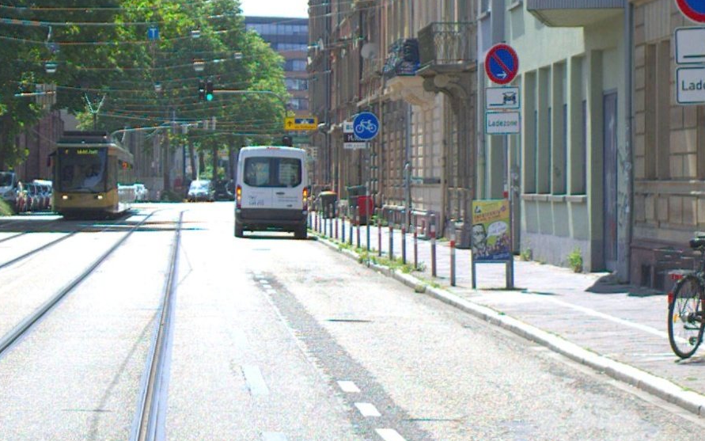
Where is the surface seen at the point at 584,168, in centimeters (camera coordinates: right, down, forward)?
(407, -91, 4787)

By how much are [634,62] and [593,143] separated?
3.44 meters

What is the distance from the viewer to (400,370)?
74.2ft

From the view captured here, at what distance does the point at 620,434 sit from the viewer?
17273 mm

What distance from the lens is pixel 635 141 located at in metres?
42.4

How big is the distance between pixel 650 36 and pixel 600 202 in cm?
585

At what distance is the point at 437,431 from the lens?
17.3m

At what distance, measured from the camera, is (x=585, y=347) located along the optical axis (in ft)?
84.4

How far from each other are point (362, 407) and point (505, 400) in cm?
143

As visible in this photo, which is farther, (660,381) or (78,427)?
(660,381)

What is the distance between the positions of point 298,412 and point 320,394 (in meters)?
1.43

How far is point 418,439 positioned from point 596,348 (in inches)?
360

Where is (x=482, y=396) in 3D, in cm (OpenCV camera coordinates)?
(96, 129, 2012)

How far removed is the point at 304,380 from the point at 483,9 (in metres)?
44.2

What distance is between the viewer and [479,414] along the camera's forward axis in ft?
60.9

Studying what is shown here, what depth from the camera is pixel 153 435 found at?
54.6 feet

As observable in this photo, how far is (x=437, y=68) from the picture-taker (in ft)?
242

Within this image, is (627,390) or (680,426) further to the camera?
(627,390)

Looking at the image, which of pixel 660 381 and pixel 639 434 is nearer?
pixel 639 434

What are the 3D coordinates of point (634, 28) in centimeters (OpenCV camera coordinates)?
(427, -289, 4145)

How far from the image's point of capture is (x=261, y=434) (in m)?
16.6
